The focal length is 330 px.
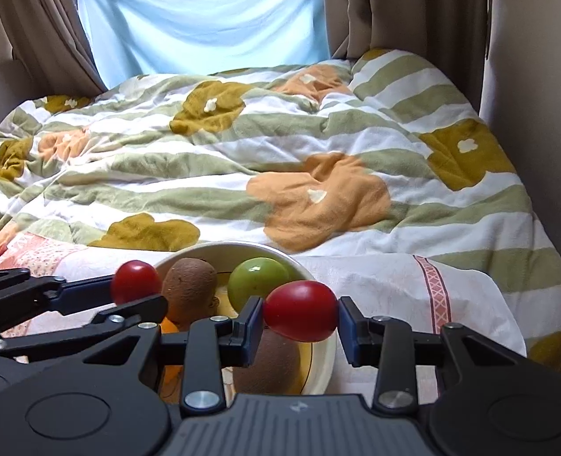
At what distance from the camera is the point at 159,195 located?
0.732 metres

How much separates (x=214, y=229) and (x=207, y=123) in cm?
38.2

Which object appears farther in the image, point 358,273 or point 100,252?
point 100,252

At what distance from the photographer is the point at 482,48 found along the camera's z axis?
0.922m

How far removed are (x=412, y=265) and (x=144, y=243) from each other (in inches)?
20.97

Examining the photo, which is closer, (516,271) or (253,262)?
(253,262)

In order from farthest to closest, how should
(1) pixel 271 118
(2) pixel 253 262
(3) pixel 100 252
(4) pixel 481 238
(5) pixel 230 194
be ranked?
1. (1) pixel 271 118
2. (5) pixel 230 194
3. (4) pixel 481 238
4. (3) pixel 100 252
5. (2) pixel 253 262

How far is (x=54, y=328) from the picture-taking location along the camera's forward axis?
31.0 cm

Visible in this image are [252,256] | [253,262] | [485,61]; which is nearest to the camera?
[253,262]

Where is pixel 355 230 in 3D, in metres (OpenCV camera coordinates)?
(0.138, 0.004, 0.598)

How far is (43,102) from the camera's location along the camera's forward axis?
1164mm

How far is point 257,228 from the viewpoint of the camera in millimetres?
615

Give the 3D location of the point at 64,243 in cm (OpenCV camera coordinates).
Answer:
(-36.1, 2.6, 46.5)

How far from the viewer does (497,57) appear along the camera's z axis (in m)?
0.871

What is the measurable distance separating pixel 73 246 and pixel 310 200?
43.9 cm

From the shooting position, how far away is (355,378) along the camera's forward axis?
0.243m

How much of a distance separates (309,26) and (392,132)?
825mm

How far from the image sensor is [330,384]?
24.2 centimetres

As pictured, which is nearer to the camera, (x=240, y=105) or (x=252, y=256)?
(x=252, y=256)

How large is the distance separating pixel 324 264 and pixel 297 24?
1253 mm

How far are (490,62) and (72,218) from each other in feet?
4.842

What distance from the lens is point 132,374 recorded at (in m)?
0.063

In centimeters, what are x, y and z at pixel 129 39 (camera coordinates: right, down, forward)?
(-74.9, -91.6, 129.6)
